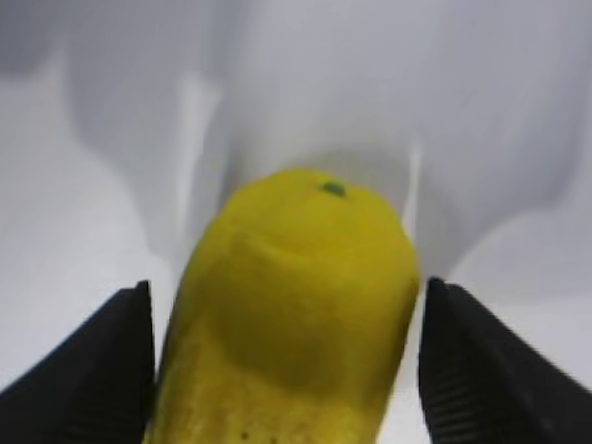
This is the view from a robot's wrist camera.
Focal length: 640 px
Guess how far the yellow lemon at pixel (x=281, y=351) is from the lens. about 4.2 inches
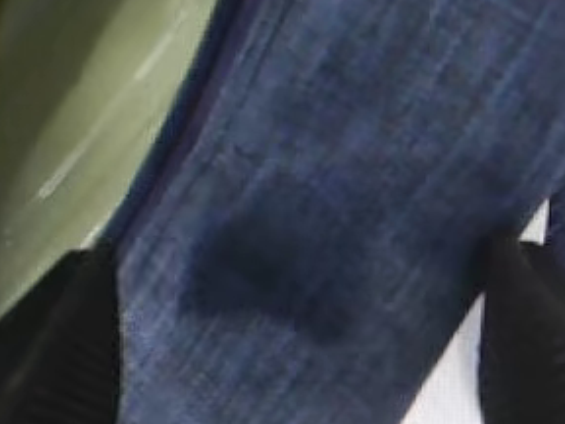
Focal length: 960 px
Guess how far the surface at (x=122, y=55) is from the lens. about 8.2 inches
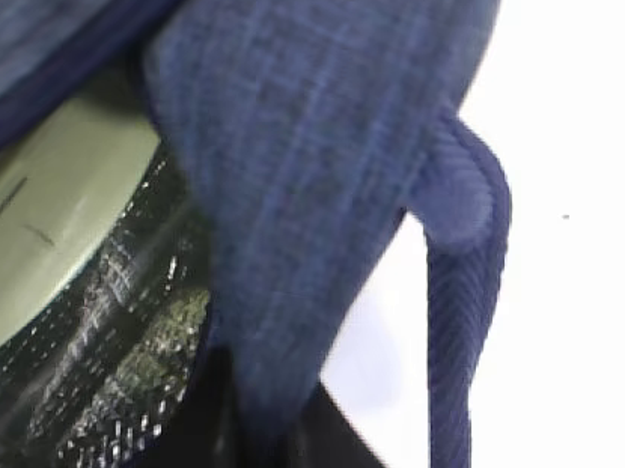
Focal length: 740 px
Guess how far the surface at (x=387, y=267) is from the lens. about 13.7 inches
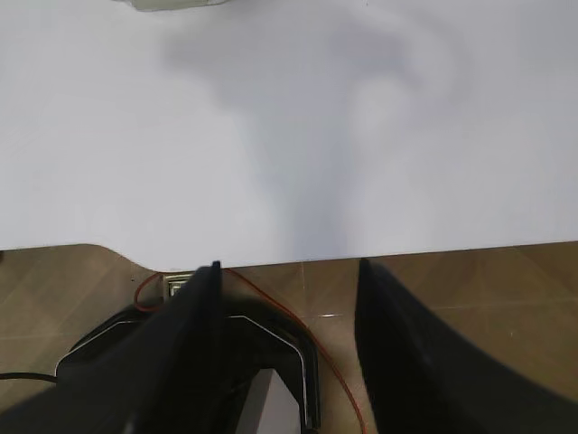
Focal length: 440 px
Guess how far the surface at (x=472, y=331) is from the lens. about 45.7 inches
